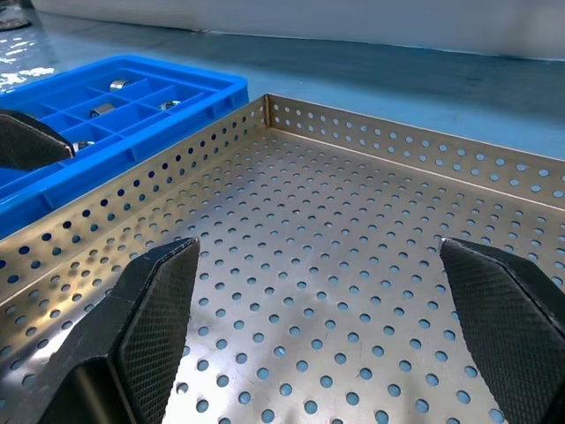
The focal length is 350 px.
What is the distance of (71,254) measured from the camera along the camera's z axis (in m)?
0.25

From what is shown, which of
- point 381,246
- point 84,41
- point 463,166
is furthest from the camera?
point 84,41

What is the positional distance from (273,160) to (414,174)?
0.433 ft

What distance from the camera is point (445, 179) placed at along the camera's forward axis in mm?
302

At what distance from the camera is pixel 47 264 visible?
242mm

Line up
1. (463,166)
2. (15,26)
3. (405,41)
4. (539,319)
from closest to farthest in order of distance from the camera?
1. (539,319)
2. (463,166)
3. (405,41)
4. (15,26)

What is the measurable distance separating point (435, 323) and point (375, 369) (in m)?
0.05

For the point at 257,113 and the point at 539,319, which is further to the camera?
the point at 257,113

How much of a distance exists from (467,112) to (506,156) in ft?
0.46

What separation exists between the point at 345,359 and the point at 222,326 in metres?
0.07

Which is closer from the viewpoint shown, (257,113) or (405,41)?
(257,113)

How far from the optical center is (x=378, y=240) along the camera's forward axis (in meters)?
0.25

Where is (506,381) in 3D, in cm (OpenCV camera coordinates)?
(4.6, 3.4, 7.1)

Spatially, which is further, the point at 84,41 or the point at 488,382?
the point at 84,41

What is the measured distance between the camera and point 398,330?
0.20 meters

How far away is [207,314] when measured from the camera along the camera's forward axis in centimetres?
21.1

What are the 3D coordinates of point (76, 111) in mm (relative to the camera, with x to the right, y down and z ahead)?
(-227, -113, 385)

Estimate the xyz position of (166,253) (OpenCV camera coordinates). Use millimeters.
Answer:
(-26, 9, 79)

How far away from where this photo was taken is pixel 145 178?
0.933 feet

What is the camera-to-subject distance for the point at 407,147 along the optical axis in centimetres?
31.4

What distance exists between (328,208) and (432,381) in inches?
5.62

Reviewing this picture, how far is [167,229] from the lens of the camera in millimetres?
274

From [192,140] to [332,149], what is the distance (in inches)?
5.44
